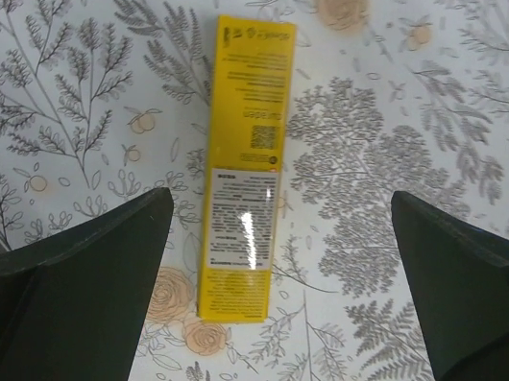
Along the tool's pointing axis, how far past the tip is the yellow toothpaste carton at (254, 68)?
=> ~6.3 cm
Does the end effector need a leftward or rightward shift to align with the yellow toothpaste carton?
=> Left
